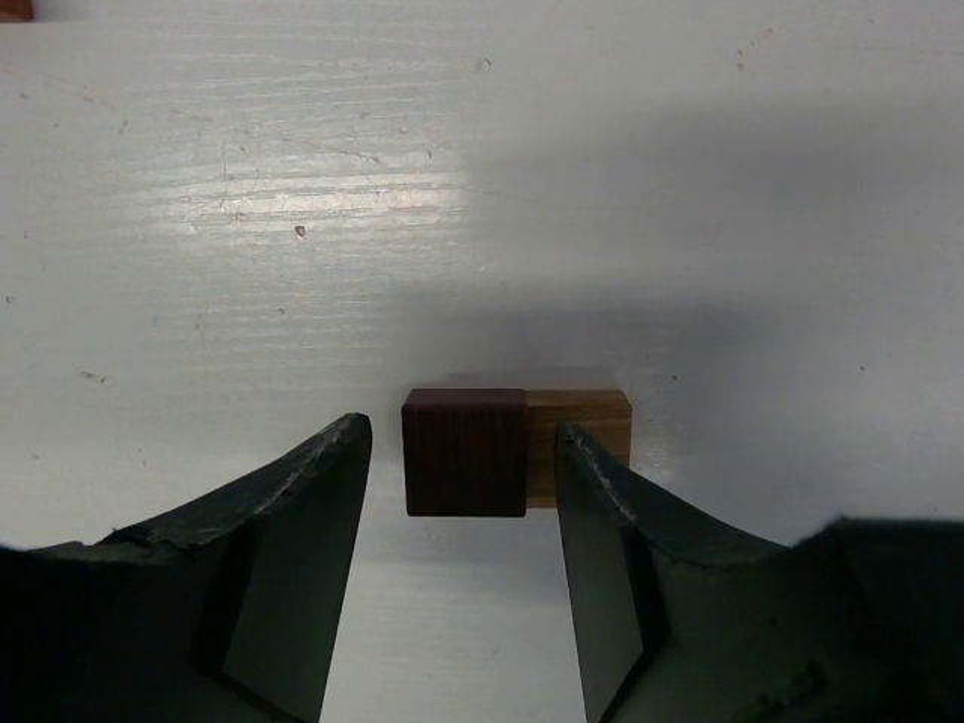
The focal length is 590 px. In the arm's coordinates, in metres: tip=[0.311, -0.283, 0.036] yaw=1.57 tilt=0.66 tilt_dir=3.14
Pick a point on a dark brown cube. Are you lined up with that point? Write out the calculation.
Dark brown cube: at (463, 436)
Where the gripper would land if lowered vertically: (457, 433)
Gap right in the image ≈ 0.002 m
Gap up in the image ≈ 0.001 m
Image right, in the arm's axes = (cos(yaw), sin(yaw)) = (cos(1.57), sin(1.57)) = (0.001, 1.000)
Image up, in the arm's axes = (-sin(yaw), cos(yaw)) = (-1.000, 0.001)
Move = gap right × image right + gap up × image up = 0.002 × (0.001, 1.000) + 0.001 × (-1.000, 0.001) = (-0.001, 0.002) m
Target = tip + move = (0.311, -0.283) + (-0.001, 0.002) = (0.310, -0.281) m
Distance to move = √((-0.001)² + 0.002²) = 0.002 m
Lined up (within 0.02 m)? 0.002 < 0.02, so yes
